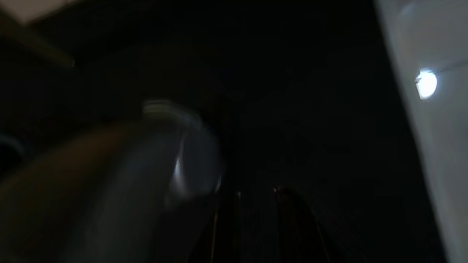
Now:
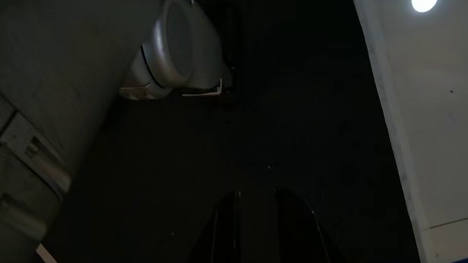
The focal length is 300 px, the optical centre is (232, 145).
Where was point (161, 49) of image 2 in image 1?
moved
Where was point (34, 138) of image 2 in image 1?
moved
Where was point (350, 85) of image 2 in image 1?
[408, 168]
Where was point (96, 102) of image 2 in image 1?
moved
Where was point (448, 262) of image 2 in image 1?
out of view
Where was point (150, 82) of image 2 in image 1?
moved
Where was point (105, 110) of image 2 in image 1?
moved
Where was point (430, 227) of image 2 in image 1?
out of view
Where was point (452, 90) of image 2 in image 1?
out of view
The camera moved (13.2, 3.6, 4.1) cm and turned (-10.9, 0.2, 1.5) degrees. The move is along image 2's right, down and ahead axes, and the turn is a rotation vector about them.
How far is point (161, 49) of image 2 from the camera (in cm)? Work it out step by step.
Match in image 1: it moved, so can't triangulate
Depth by eye ≈ 20.1 cm
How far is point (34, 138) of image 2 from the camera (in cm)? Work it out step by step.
Match in image 1: it moved, so can't triangulate
Depth by eye ≈ 10.2 cm
